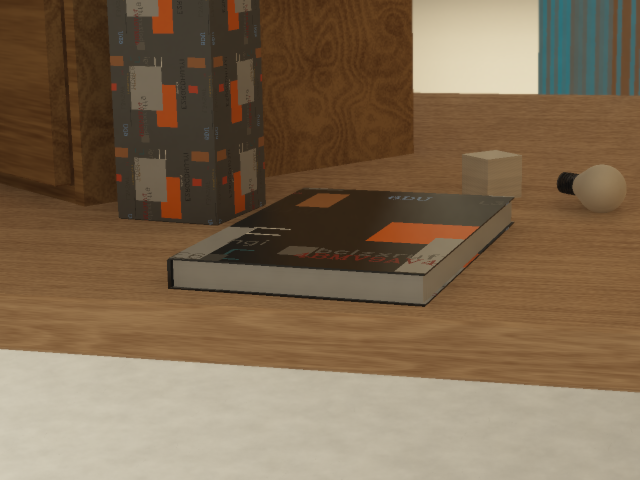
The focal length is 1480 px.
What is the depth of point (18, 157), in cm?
101.8
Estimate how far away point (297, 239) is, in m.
0.792
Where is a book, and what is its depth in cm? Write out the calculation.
Position in the image: (346, 246)
Edges: (202, 240), (482, 252)
Size in pixels = √((482 - 202)² + (252 - 240)²) = 280 px
True size ≈ 15.5 cm
Depth = focal length × true size / size in pixels = 1480 × 15.5 / 280 = 81.9 cm
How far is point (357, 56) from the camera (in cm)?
110.8
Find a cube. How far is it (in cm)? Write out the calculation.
Position in the image: (492, 174)
Edges: (462, 173), (521, 173)
Size in pixels = 521 - 462 = 59 px
True size ≈ 3.9 cm
Depth = focal length × true size / size in pixels = 1480 × 3.9 / 59 = 97.8 cm
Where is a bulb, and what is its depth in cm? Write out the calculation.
Position in the image: (595, 187)
Edges: (592, 166), (592, 210)
Size in pixels = 210 - 166 = 44 px
True size ≈ 2.7 cm
Depth = focal length × true size / size in pixels = 1480 × 2.7 / 44 = 90.8 cm
